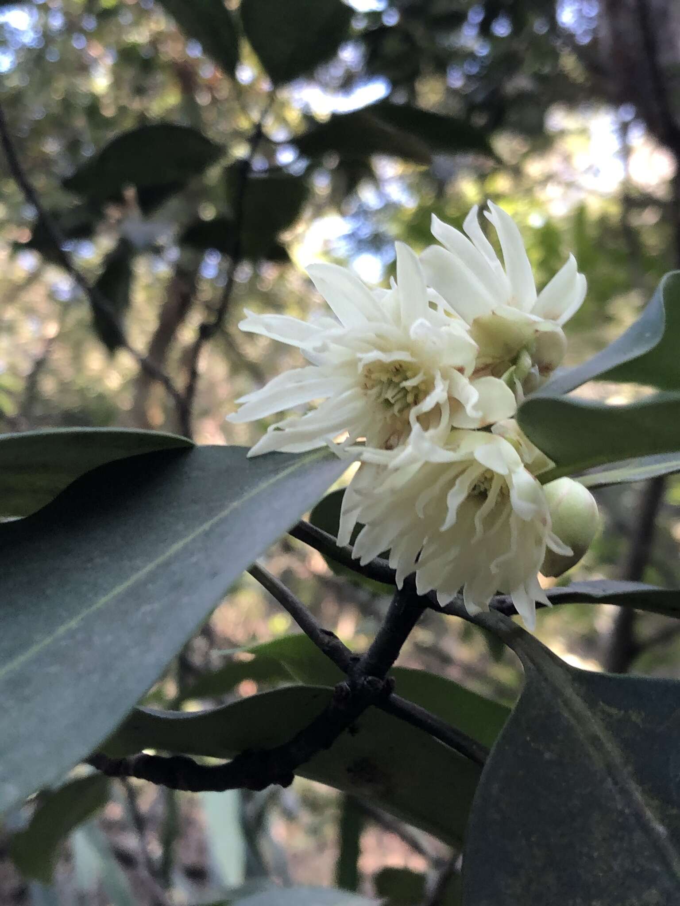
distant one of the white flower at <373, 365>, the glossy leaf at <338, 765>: glossy leaf
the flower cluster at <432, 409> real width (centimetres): 4.2
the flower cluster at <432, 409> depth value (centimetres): 11.0
